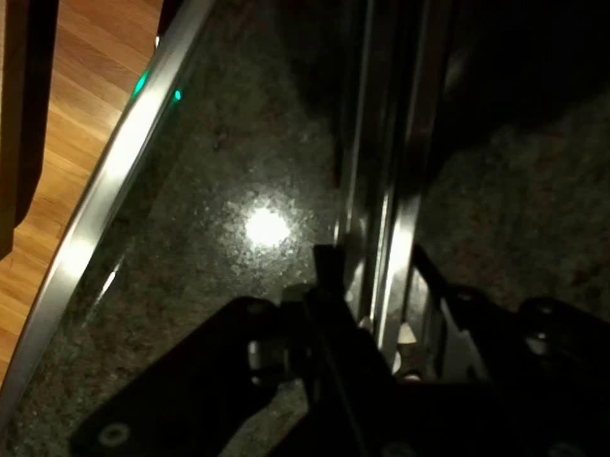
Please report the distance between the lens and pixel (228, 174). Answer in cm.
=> About 20.0 centimeters from the camera.
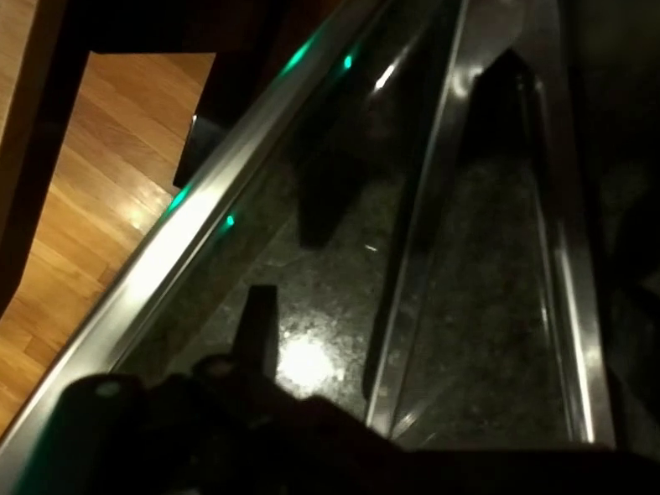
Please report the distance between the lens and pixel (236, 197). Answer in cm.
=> About 19.3 centimeters from the camera.
